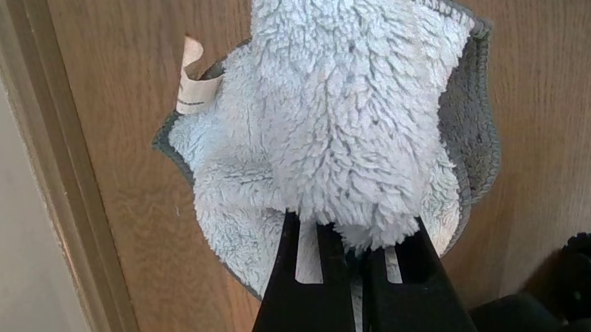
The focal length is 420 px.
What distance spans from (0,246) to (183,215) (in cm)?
18.8

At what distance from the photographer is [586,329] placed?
33.9cm

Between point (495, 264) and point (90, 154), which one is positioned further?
point (495, 264)

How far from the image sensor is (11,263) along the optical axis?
38.0cm

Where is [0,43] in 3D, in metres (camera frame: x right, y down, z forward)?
(-0.252, -0.105, 0.369)

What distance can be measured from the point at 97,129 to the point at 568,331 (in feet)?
1.645

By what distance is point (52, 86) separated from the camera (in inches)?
16.69

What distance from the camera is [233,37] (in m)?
0.432

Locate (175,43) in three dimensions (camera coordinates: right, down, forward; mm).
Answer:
(-123, -124, 435)

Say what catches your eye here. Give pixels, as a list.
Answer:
- cloth (340,106)

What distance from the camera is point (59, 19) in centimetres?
42.5

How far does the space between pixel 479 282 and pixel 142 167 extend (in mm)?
453

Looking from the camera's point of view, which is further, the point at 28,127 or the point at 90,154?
the point at 90,154

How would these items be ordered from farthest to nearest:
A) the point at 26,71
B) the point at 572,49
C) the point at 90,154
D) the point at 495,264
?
the point at 495,264, the point at 90,154, the point at 572,49, the point at 26,71

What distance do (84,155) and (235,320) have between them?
11.46 inches

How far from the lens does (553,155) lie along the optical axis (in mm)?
479

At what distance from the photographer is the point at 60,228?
43.8cm

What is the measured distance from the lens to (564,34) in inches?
16.77
